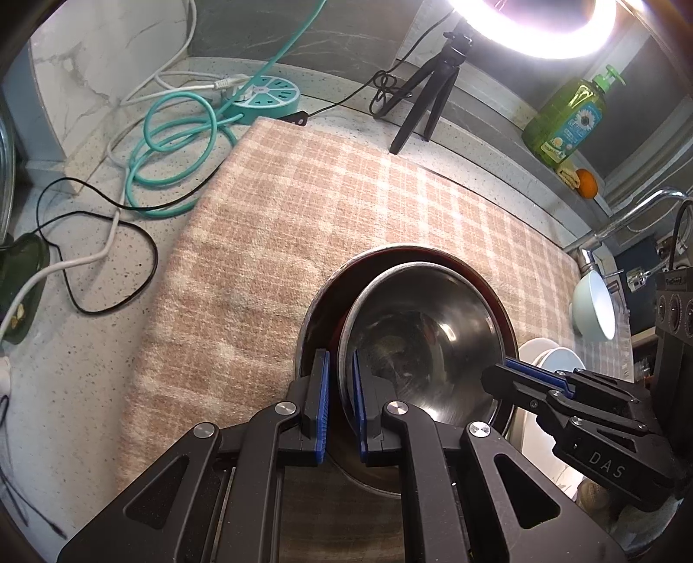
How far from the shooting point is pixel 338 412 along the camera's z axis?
0.115 m

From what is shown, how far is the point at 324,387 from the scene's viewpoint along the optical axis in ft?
0.300

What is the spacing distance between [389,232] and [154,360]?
0.219 meters

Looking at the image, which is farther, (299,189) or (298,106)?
(298,106)

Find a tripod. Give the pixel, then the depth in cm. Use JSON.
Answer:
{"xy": [433, 87], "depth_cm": 25.7}

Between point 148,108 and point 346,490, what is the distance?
20.43 inches

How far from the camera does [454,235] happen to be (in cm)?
26.5

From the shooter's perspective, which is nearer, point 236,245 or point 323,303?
point 323,303

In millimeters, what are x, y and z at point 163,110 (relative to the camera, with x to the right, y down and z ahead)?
(-271, -270, 268)

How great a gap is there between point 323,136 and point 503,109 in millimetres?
426

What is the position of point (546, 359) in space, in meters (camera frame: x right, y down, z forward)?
(0.183, 0.064, 0.180)

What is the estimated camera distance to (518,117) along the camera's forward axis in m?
0.388

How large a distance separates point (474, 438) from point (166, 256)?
0.834 feet

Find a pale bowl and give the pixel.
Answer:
(594, 307)

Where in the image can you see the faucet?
[627, 216]

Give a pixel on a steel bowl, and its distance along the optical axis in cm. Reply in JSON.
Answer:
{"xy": [425, 328], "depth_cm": 15.7}

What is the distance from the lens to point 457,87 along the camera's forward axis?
37.6 centimetres

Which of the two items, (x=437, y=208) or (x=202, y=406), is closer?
(x=202, y=406)

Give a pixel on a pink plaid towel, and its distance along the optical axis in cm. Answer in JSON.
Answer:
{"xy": [302, 195], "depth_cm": 22.8}

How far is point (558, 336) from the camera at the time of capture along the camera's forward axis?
0.870ft

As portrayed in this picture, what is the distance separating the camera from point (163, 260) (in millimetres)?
201

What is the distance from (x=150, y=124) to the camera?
0.252m
